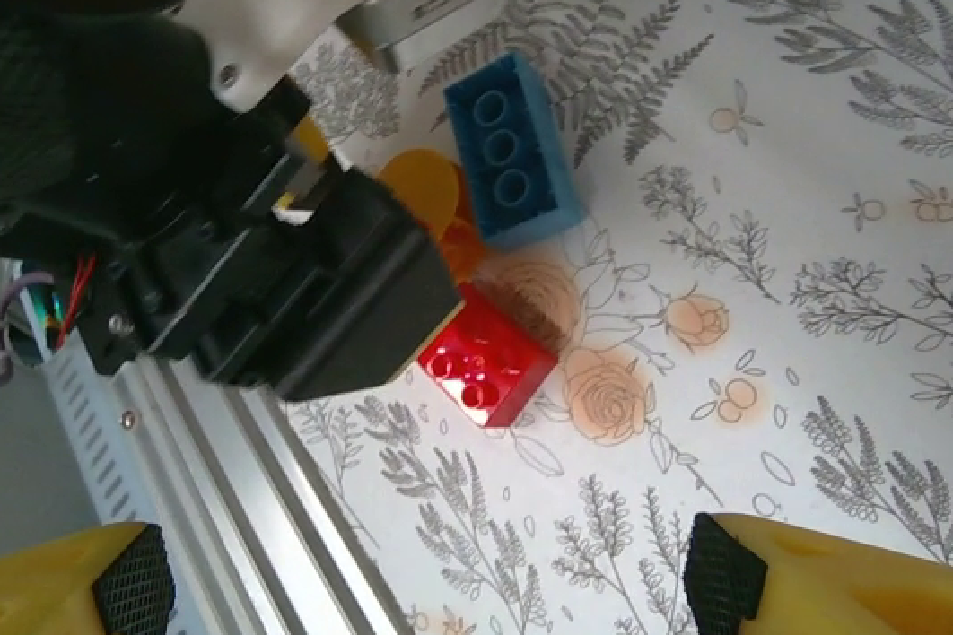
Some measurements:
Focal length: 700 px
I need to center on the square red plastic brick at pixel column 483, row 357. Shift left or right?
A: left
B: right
B
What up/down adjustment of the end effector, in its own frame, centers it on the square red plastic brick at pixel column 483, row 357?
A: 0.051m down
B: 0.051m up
A
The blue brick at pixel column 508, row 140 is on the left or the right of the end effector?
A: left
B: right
B
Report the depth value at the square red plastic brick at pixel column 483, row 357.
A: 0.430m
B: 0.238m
B
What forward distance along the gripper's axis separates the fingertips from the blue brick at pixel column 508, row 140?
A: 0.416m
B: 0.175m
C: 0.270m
B
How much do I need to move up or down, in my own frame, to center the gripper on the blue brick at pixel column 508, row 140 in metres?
0.013m up
